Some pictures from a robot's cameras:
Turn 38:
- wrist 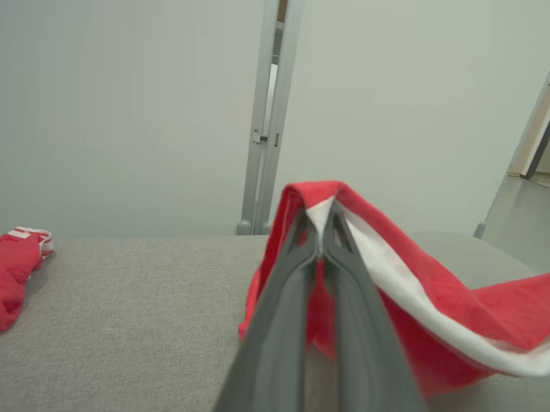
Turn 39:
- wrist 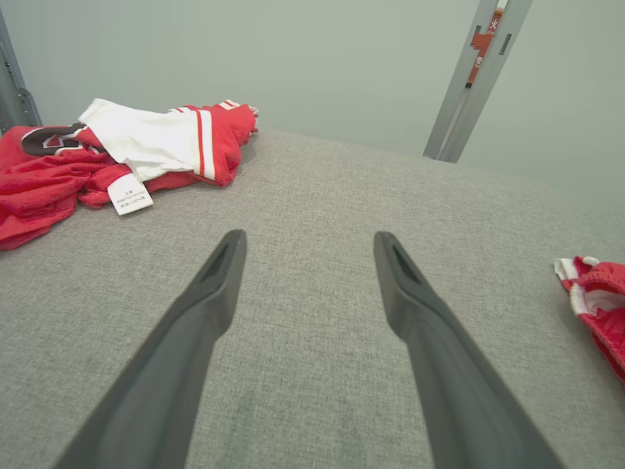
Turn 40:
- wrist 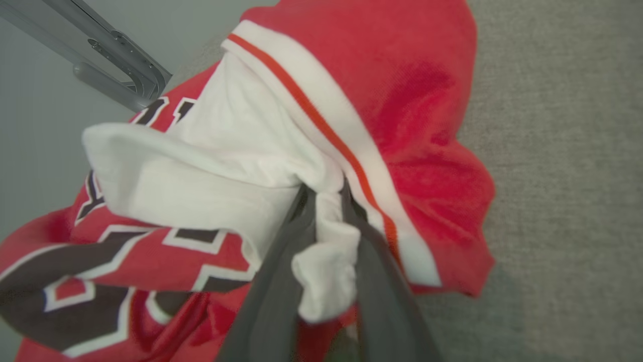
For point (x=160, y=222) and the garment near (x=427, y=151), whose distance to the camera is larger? point (x=160, y=222)
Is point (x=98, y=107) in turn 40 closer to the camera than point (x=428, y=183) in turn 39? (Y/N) N
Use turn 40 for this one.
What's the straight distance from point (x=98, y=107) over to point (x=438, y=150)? 30.1 in
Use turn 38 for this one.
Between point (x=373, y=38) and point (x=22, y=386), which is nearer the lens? point (x=22, y=386)
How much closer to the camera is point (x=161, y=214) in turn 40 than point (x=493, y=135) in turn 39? 22.1 in
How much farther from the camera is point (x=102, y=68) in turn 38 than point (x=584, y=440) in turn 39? 16.9 in
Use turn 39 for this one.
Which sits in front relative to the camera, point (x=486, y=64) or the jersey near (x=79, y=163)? the jersey near (x=79, y=163)
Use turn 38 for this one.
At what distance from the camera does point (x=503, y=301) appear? 6.6 in
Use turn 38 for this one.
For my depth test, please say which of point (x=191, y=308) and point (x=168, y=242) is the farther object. point (x=168, y=242)
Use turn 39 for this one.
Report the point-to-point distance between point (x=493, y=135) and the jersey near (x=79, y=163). 28.1 in
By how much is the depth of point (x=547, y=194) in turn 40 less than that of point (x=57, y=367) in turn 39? 3.1 in
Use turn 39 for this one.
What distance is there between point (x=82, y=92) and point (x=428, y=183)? 32.5 in
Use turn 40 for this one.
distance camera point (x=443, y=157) 2.9 in
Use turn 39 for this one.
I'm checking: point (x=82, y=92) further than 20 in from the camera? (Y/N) Y
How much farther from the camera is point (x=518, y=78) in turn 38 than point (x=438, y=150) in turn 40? 29.4 in
